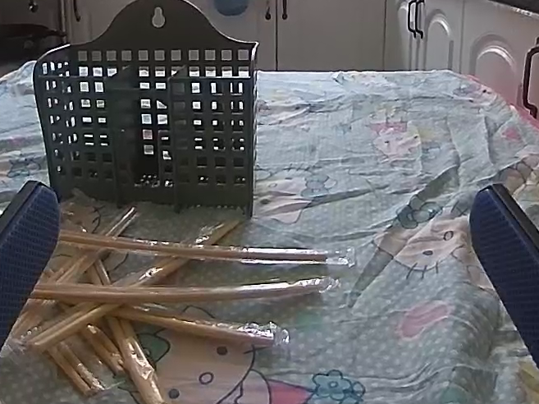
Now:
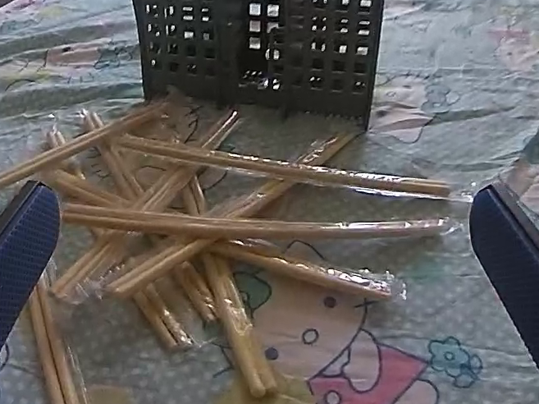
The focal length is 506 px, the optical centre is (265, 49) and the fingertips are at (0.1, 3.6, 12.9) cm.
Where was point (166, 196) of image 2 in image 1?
[75, 274]
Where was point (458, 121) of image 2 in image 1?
[335, 202]
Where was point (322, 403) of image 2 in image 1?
out of view
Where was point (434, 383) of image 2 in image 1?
out of view
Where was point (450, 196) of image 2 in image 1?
[327, 261]
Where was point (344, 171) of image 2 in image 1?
[232, 247]
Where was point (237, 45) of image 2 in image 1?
[132, 151]
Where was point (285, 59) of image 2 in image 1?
[173, 160]
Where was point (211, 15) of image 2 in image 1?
[107, 124]
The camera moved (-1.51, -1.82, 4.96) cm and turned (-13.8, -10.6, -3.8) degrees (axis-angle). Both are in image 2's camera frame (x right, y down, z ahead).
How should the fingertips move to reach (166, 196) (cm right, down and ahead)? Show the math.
In image 1: (75, 274)
Lens distortion: too large to triangulate
Depth by eye ~ 25.9 cm
Right of the camera ~ -5.3 cm
Down from the camera ~ 7.9 cm
From the fingertips = (right, down, depth) - fingertips = (-5.3, 7.9, 25.9) - (0.1, 3.6, 12.9) = (-5.4, 4.3, 13.0) cm
Between the fingers? no
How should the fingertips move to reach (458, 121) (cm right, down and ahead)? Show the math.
In image 1: (335, 202)
Lens distortion: too large to triangulate
Depth by eye ~ 34.4 cm
Right of the camera ~ 13.9 cm
Down from the camera ~ 5.2 cm
From the fingertips = (right, down, depth) - fingertips = (13.9, 5.2, 34.4) - (0.1, 3.6, 12.9) = (13.8, 1.6, 21.5) cm
Between the fingers? no
